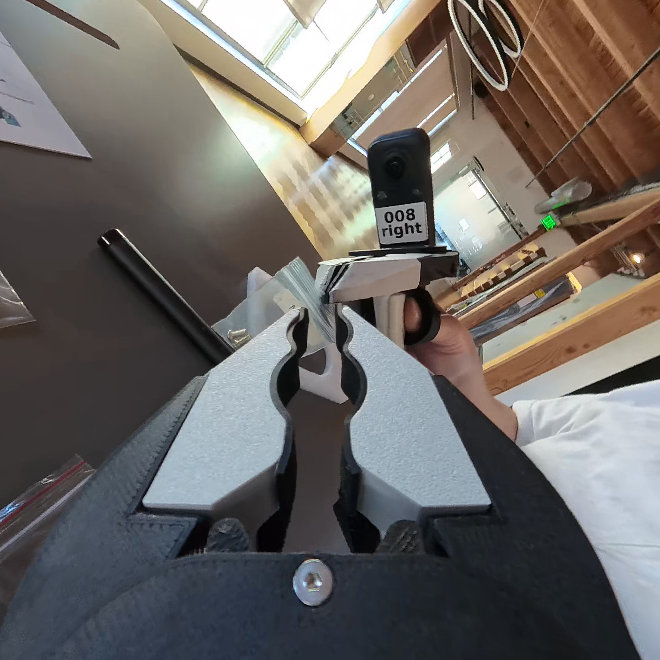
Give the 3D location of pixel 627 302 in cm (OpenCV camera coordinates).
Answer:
(160.9, -14.3, 191.6)

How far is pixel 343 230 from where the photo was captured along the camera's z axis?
4723mm

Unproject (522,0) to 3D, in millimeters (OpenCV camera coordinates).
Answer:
(2416, -4123, 4543)

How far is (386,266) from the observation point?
17.3 centimetres

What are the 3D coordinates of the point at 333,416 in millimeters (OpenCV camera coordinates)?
(3, 84, 331)

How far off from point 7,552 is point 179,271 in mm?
202

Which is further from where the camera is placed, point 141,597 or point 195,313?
point 195,313

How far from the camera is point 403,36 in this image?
16.762 feet

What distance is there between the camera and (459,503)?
0.064 meters

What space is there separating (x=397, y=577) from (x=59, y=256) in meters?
0.247

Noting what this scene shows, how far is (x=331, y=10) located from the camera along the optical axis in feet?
15.163

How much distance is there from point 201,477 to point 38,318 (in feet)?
0.567

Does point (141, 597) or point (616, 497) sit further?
point (616, 497)

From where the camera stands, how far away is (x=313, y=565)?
2.02 inches

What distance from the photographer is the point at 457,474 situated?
0.226ft

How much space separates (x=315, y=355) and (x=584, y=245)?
4505 mm

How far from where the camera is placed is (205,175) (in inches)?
15.87

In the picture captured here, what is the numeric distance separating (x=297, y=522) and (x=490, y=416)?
0.185m

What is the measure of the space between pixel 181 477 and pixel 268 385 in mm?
31

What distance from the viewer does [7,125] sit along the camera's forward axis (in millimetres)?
232
